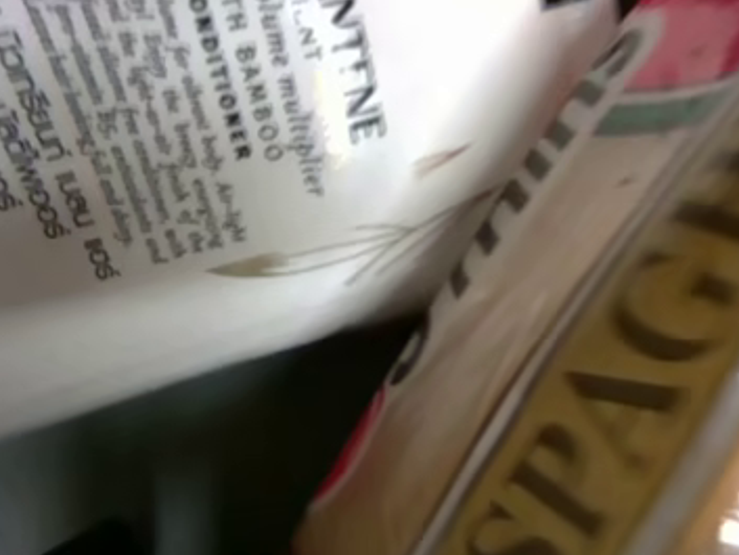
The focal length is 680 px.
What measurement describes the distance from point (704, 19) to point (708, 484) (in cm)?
5.2

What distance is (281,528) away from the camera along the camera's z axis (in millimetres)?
105

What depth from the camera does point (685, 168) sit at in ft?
0.21

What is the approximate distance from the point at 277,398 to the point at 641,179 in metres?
0.06

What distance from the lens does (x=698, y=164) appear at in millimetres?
65

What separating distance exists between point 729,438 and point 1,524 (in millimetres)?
98

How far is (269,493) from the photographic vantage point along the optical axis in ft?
0.34

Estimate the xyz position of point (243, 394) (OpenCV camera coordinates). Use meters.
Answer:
(-0.018, 0.017, 0.101)

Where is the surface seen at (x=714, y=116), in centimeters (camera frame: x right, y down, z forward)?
(3.5, -1.6, 6.7)

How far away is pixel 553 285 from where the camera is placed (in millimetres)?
68

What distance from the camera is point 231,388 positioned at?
0.10m

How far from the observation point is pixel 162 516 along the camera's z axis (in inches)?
4.03

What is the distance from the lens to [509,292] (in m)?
0.07

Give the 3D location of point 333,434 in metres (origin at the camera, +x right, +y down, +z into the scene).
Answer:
(-0.005, 0.024, 0.104)

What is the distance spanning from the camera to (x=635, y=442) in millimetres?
55
